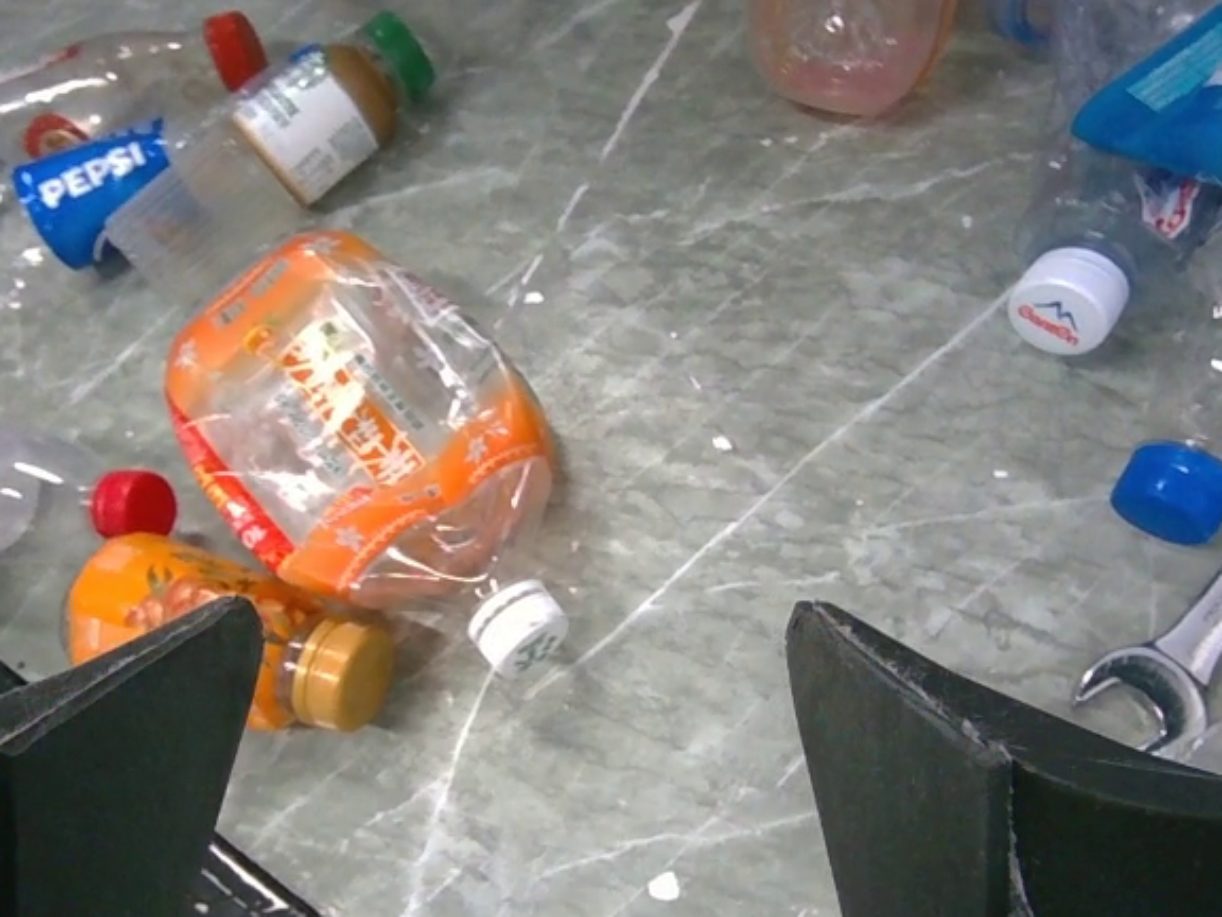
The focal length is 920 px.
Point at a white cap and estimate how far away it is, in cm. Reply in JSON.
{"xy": [1068, 298], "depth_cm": 28.9}
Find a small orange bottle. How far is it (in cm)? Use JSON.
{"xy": [149, 578], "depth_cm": 33.0}
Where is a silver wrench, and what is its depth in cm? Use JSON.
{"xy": [1161, 667], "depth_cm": 27.8}
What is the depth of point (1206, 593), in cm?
28.4
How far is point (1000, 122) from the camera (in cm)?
37.1
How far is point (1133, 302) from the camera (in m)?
0.294
